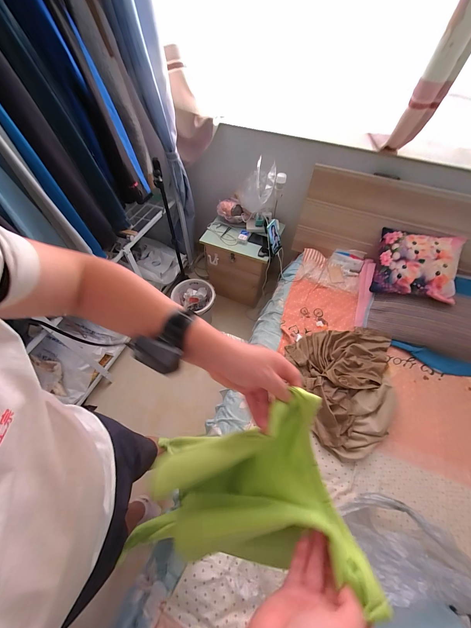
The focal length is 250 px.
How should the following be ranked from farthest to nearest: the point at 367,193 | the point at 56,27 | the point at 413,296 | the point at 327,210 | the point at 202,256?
the point at 202,256, the point at 327,210, the point at 367,193, the point at 413,296, the point at 56,27

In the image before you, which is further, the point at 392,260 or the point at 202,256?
the point at 202,256

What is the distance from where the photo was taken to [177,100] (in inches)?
50.76

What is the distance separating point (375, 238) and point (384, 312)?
43.4 cm

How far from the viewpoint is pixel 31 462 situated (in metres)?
0.236

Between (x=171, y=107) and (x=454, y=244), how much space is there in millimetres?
1320

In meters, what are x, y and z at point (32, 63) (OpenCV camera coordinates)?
(-0.486, -0.600, 0.585)

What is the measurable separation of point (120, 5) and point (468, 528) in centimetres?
174.9

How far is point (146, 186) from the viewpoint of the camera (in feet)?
3.454

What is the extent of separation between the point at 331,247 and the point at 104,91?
3.948 ft

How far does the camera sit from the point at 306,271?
1.297 m

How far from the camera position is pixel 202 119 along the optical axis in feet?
4.392

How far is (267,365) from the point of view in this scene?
0.310 m

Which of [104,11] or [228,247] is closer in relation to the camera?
[104,11]

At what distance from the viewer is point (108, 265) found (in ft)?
1.154

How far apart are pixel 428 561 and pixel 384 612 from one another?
66.8cm

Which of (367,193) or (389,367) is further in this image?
(367,193)

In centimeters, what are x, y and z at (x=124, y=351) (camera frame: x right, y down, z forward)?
(-63.5, 21.6, 139.2)

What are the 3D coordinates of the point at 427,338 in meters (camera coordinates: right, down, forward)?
(0.823, 0.106, 1.063)

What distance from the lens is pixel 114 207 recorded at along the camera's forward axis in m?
0.951

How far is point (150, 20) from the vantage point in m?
0.629

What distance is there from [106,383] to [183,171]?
49.96 inches

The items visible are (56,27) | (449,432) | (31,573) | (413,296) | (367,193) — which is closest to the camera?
(31,573)
